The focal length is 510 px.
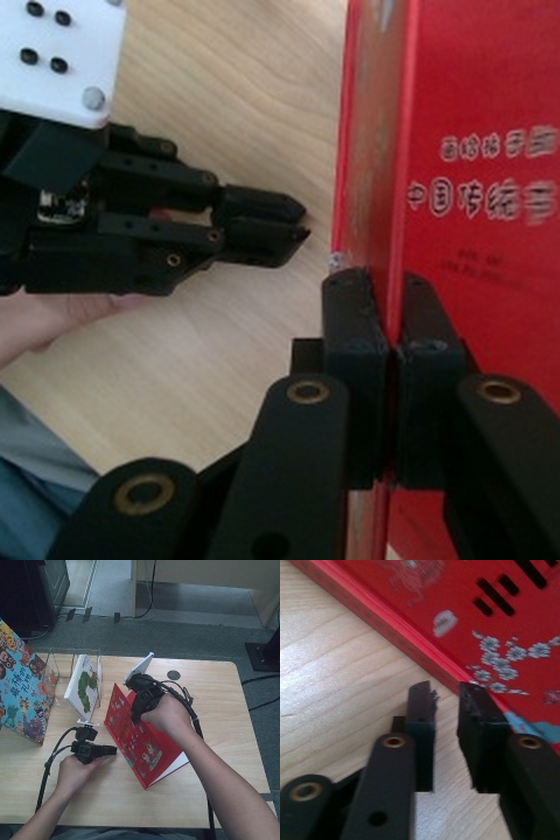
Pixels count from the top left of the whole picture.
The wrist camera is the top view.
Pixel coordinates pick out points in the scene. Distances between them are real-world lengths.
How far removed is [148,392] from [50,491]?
0.399 feet

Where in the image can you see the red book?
(558, 234)

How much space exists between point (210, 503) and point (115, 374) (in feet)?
0.865

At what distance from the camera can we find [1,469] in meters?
0.360

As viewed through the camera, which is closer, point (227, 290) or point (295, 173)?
point (295, 173)

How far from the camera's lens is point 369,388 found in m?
0.078

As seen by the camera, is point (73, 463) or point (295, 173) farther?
point (73, 463)

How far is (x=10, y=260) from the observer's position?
171 mm

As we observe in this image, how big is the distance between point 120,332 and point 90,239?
0.132m

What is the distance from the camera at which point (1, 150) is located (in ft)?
0.512

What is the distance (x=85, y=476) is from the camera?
0.345 meters

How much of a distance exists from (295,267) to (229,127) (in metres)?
0.079

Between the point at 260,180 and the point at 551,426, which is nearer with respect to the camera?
the point at 551,426

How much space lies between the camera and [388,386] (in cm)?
8.1

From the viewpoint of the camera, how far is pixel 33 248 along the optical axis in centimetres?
17.1

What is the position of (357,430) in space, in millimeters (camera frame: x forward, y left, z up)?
(80, -13, -24)

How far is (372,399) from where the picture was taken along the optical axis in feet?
0.258

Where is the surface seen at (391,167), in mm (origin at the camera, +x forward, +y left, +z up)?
(86, -19, 20)
